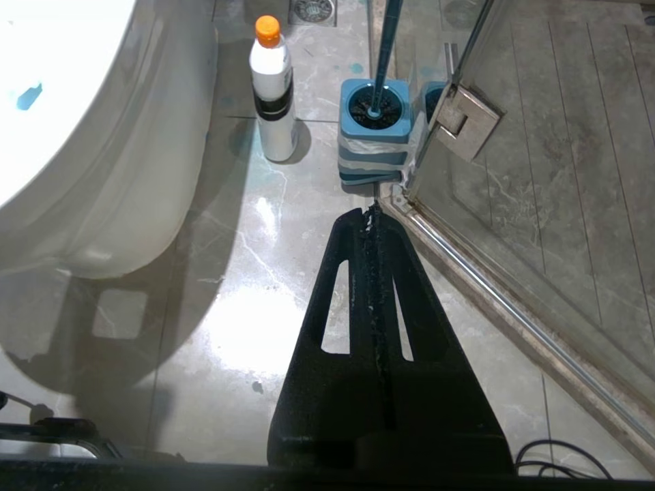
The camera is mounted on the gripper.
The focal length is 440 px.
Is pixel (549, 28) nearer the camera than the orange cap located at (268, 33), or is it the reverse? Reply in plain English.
Pixel (549, 28), I think.
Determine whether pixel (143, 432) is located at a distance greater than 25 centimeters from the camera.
yes
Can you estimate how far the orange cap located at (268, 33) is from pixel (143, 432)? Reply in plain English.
Roughly 58.0 centimeters.
